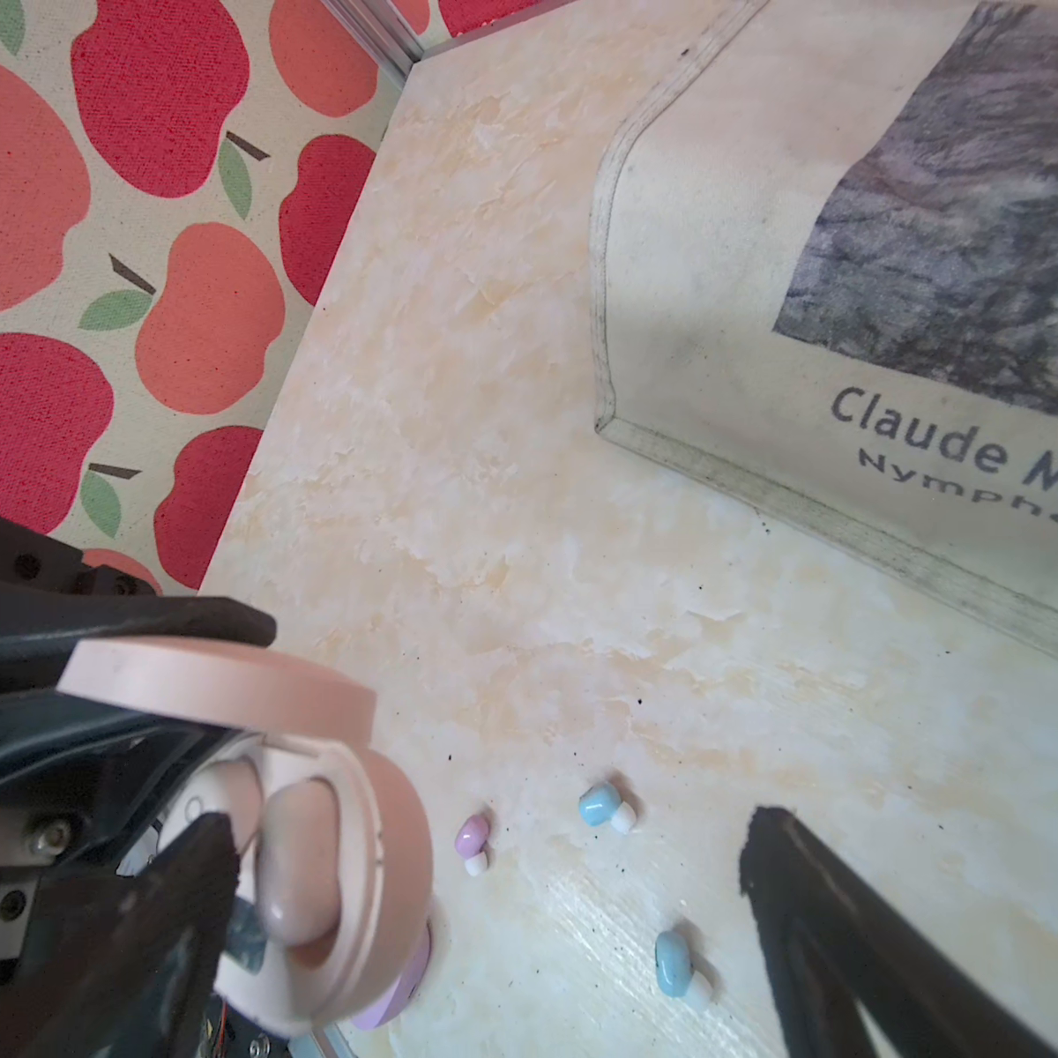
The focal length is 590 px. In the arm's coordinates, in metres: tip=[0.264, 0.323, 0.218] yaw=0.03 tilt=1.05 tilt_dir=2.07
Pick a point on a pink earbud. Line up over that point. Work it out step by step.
Pink earbud: pixel (295, 862)
Where the gripper would land: (798, 820)
Offset right in the picture ≈ -0.021 m
Offset up in the picture ≈ -0.002 m
Picture right, in the arm's axes = (cos(yaw), sin(yaw)) = (cos(0.03), sin(0.03)) = (1.000, 0.030)
Picture up, in the arm's axes = (-sin(yaw), cos(yaw)) = (-0.030, 1.000)
Move = offset right * picture right + offset up * picture up = -0.021 * (1.000, 0.030) + (-0.002) * (-0.030, 1.000) = (-0.021, -0.003) m
Target = tip + move = (0.264, 0.323) + (-0.021, -0.003) = (0.243, 0.320) m
Length of the move = sqrt((-0.021)^2 + (-0.003)^2) = 0.021 m
Lined up before moving (within 0.02 m)? 0.021 >= 0.02, so no
